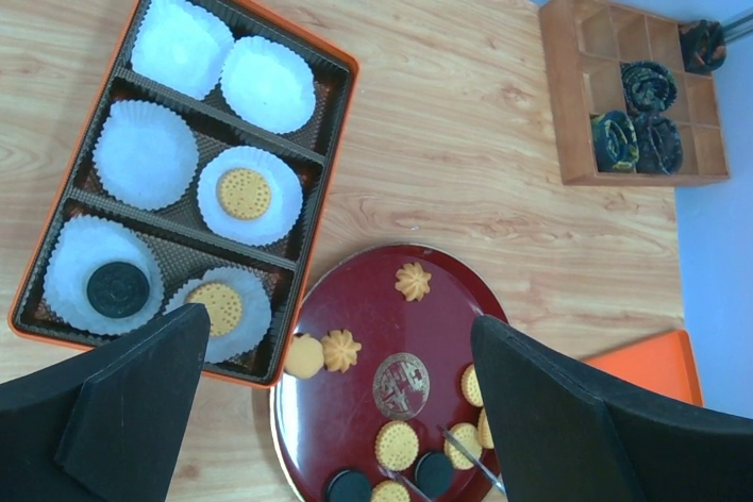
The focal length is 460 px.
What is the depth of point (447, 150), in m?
0.554
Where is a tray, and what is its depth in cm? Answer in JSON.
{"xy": [190, 249], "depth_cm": 40.1}
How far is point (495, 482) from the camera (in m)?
0.500
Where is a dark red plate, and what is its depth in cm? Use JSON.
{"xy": [329, 419], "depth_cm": 44.6}
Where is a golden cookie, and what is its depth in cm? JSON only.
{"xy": [245, 191], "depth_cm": 42.2}
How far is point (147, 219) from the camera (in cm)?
35.6
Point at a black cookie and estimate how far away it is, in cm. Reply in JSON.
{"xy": [119, 284], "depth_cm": 36.9}
